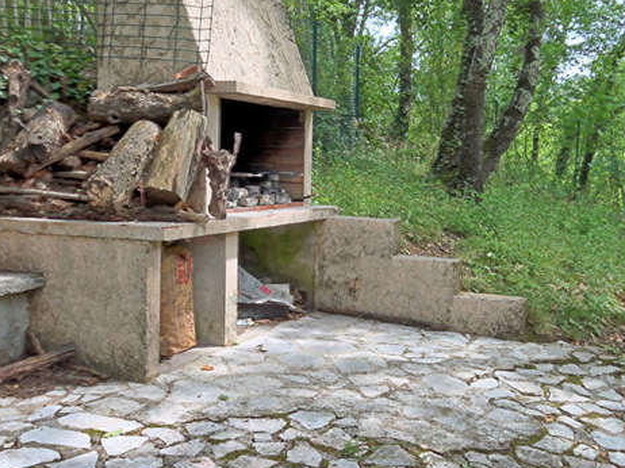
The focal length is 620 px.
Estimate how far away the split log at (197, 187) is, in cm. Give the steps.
Edge pixels: (202, 158), (192, 213)
Actual size ≈ 35.8 cm
Size in pixels = √((202 − 192)² + (213 − 158)²) = 56 px
Depth = focal length × actual size ÷ size in pixels = 620 × 35.8 ÷ 56 = 396.4 cm
